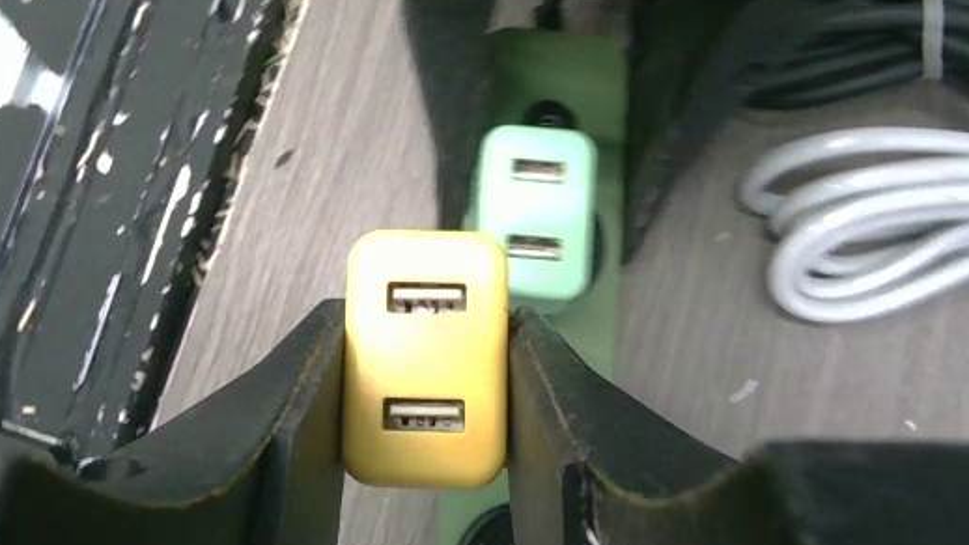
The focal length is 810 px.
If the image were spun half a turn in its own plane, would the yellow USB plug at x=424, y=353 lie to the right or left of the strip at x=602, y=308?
right
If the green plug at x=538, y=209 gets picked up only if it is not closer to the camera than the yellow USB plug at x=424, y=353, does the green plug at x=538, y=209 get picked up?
yes
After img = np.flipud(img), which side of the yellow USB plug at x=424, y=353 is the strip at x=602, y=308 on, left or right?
right
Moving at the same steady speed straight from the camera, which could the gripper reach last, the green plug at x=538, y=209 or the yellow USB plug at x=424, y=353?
the green plug
